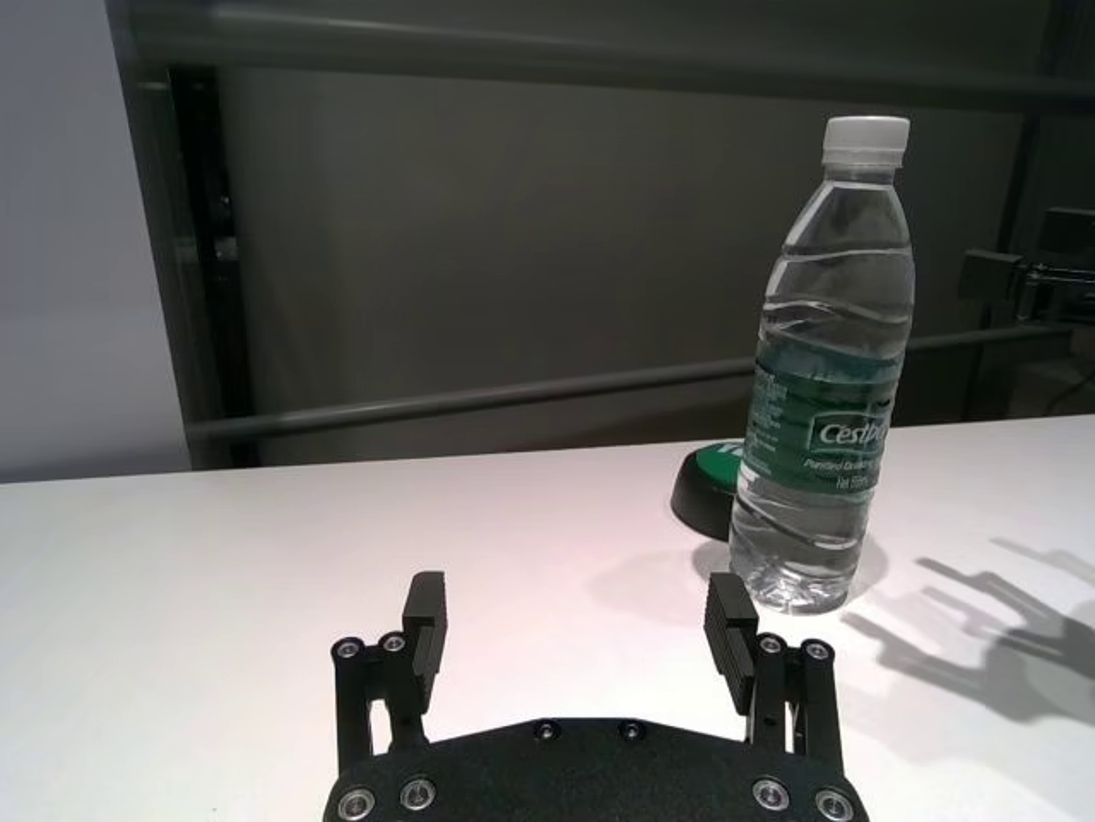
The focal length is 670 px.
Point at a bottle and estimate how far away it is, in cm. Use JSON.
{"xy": [839, 298], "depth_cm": 26.7}
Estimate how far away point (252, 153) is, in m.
0.742
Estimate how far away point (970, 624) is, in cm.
31.1
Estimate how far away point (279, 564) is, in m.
0.351
